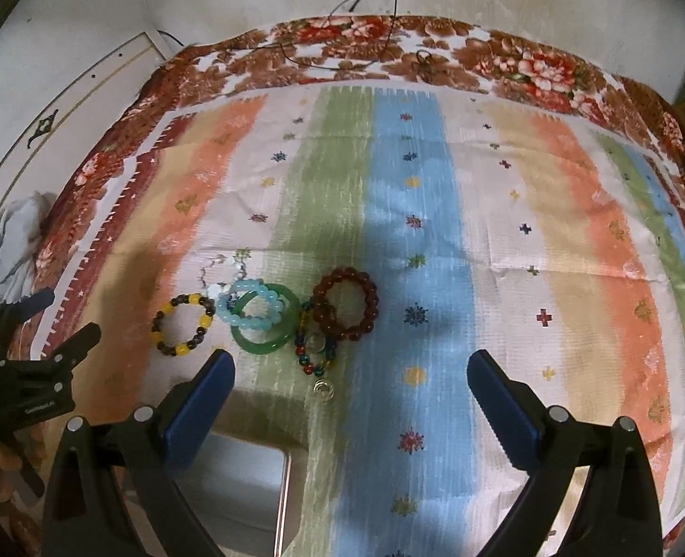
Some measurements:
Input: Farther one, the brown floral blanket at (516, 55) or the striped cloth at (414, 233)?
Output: The brown floral blanket.
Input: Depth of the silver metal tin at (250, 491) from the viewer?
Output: 14.5 cm.
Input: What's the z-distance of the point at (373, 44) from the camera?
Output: 58.0 cm.
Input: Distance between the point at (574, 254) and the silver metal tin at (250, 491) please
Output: 41.5 cm.
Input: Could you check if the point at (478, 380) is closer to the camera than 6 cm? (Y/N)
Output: N.
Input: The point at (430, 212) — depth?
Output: 32.3 cm.
